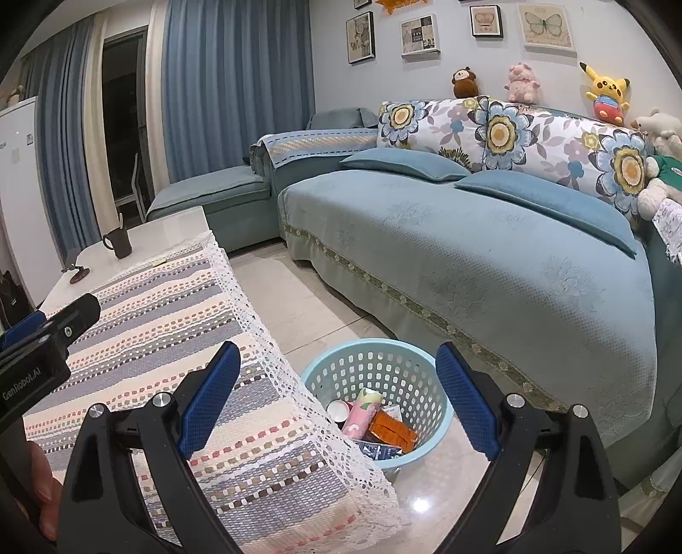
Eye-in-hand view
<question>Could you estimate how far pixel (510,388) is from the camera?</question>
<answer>47.7 cm</answer>
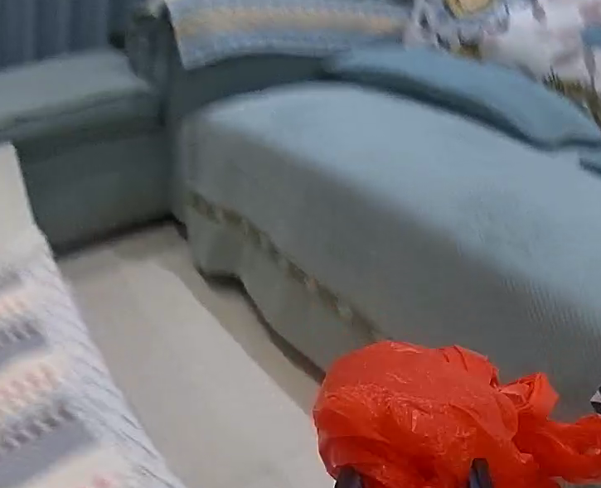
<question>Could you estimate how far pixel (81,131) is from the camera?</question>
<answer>117.0 cm</answer>
